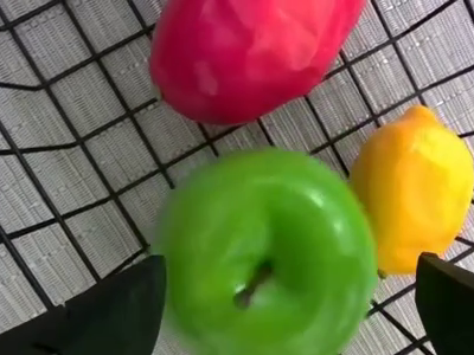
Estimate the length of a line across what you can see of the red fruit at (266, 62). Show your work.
Actual size: about 6.7 cm
Edge pixels: (151, 62), (333, 62)
Size in pixels = 333 - 151 = 182 px
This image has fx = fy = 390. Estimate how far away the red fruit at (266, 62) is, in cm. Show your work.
Depth = focal length * actual size / size in pixels = 390 * 6.7 / 182 = 14.4 cm
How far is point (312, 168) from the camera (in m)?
0.127
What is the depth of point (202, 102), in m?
0.141
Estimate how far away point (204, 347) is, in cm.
12.2
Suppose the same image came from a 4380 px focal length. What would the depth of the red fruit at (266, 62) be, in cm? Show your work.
Depth = focal length * actual size / size in pixels = 4380 * 6.7 / 182 = 161.2 cm
